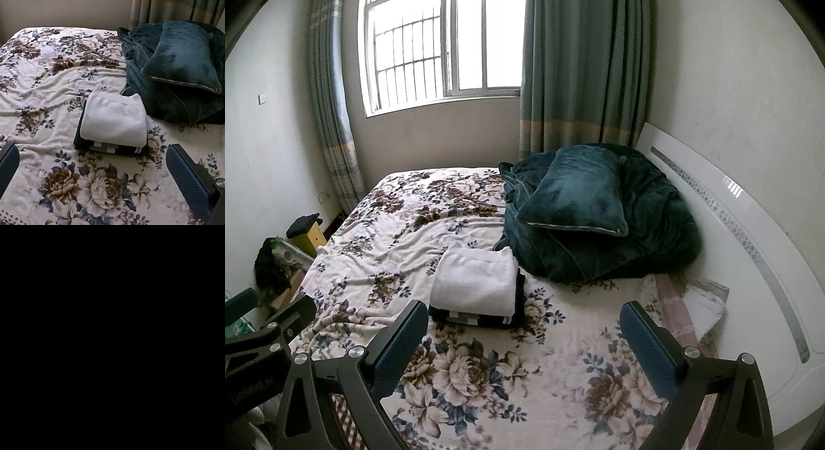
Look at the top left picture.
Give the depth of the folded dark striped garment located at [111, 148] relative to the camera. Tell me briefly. Maybe 25.9in.
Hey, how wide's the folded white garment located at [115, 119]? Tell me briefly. Probably around 9.5in.
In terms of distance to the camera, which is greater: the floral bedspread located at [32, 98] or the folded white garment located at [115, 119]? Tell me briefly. The floral bedspread, it's more distant.
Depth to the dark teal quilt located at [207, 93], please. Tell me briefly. It's 28.3in away.
